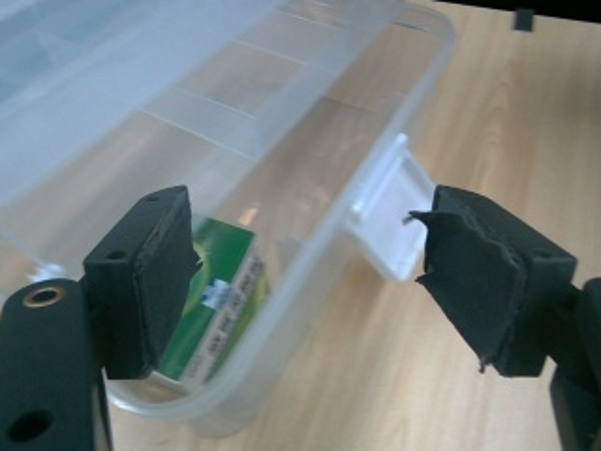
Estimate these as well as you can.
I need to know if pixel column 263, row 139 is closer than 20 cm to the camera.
no

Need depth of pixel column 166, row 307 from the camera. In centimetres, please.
~8.9 cm

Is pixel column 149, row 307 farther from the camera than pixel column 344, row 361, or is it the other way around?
pixel column 344, row 361

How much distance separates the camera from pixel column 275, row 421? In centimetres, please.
~24.0 cm

